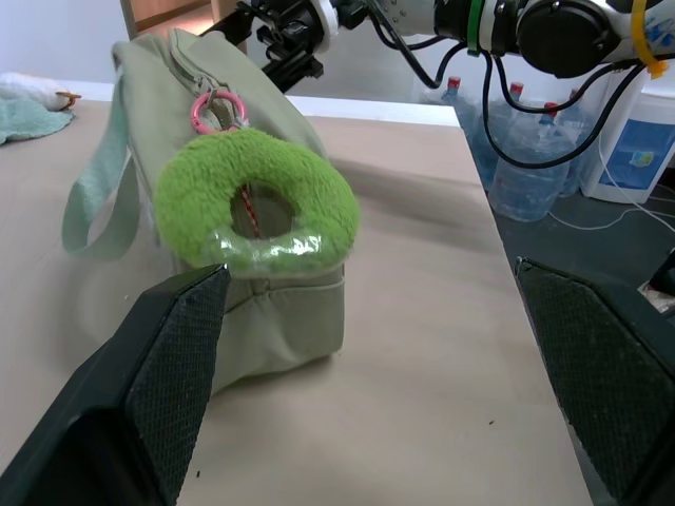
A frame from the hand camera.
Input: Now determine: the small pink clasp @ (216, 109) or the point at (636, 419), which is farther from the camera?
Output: the small pink clasp @ (216, 109)
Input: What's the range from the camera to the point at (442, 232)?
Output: 389 mm
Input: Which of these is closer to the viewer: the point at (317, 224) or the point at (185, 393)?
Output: the point at (185, 393)
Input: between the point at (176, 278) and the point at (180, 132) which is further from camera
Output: the point at (180, 132)
